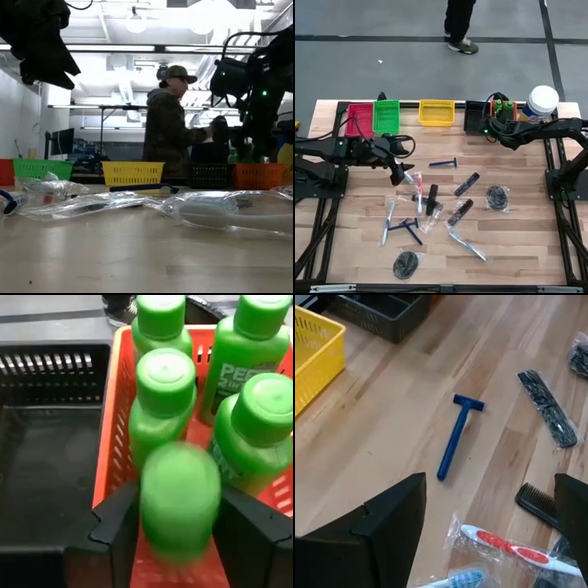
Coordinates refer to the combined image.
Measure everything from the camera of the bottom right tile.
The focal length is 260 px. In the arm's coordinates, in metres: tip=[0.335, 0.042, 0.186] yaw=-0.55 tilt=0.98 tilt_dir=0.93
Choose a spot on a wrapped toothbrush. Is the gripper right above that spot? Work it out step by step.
Wrapped toothbrush: at (506, 547)
Spot straight below the gripper: (452, 569)
Offset right in the picture ≈ 0.051 m
Offset up in the picture ≈ 0.020 m
Picture right, in the arm's axes = (cos(yaw), sin(yaw)) = (cos(-0.55), sin(-0.55)) = (0.853, -0.523)
Picture up, in the arm's axes = (-sin(yaw), cos(yaw)) = (0.523, 0.853)
Move = offset right * picture right + offset up * picture up = 0.051 * (0.853, -0.523) + 0.020 * (0.523, 0.853) = (0.054, -0.010) m
Goal = tip + move = (0.335, 0.042) + (0.054, -0.010) = (0.389, 0.032) m
Distance to move = sqrt(0.054^2 + (-0.010)^2) = 0.055 m
Lined up (within 0.02 m)? 0.055 >= 0.02, so no
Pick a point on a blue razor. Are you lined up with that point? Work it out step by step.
Blue razor: at (455, 436)
Spot straight below the gripper: (452, 569)
Offset right in the picture ≈ -0.003 m
Offset up in the picture ≈ 0.138 m
Picture right, in the arm's axes = (cos(yaw), sin(yaw)) = (cos(-0.55), sin(-0.55)) = (0.853, -0.523)
Picture up, in the arm's axes = (-sin(yaw), cos(yaw)) = (0.523, 0.853)
Move = offset right * picture right + offset up * picture up = -0.003 * (0.853, -0.523) + 0.138 * (0.523, 0.853) = (0.070, 0.119) m
Goal = tip + move = (0.335, 0.042) + (0.070, 0.119) = (0.405, 0.161) m
Distance to move = sqrt(0.070^2 + 0.119^2) = 0.138 m
Lined up (within 0.02 m)? 0.138 >= 0.02, so no
